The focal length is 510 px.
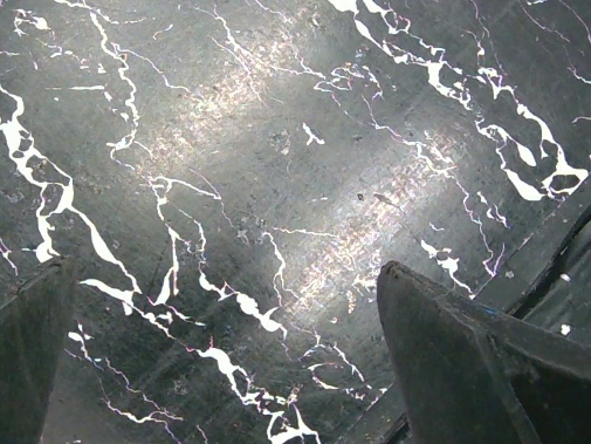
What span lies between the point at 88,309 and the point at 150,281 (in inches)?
1.46

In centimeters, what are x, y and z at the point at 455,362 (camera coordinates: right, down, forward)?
(3.1, 2.7, 10.4)

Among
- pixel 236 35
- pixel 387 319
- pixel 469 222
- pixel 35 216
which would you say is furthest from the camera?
pixel 469 222

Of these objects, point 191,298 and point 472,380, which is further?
point 191,298

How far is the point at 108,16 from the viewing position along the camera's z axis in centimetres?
26.9

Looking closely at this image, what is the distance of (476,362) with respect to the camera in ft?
0.314

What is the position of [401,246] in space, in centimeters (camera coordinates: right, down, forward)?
(5.9, 1.4, 29.9)

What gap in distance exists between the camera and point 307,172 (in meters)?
0.289

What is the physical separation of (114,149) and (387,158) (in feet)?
0.508

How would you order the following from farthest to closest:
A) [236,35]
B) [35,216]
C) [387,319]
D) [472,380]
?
[236,35]
[35,216]
[387,319]
[472,380]

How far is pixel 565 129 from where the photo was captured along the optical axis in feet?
1.040

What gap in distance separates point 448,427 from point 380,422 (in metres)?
0.203

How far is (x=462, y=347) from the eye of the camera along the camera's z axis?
10.1 cm

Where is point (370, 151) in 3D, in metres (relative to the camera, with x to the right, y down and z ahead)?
(0.042, -0.040, 0.296)

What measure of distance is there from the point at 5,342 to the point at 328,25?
0.250 m

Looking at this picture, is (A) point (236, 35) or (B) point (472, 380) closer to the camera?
(B) point (472, 380)

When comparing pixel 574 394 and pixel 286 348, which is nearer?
pixel 574 394

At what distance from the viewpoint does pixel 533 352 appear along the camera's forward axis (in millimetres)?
87

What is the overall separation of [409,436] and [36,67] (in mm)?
296

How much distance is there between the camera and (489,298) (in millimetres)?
309

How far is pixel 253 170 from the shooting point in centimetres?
28.3

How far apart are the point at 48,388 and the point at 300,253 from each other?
0.178 metres

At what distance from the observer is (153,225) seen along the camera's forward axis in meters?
0.273
